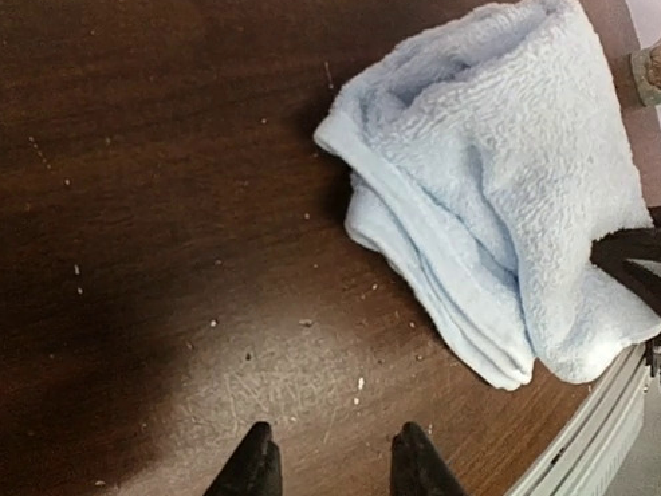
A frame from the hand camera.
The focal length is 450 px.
<question>which way to nudge the arm for the towel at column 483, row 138, left or right</question>
<answer>Right.</answer>
<question>What is the depth gap between the gripper fingertips and the towel, along the approach direction only? Report lengths in millimeters.</question>
<answer>Around 77 mm.</answer>
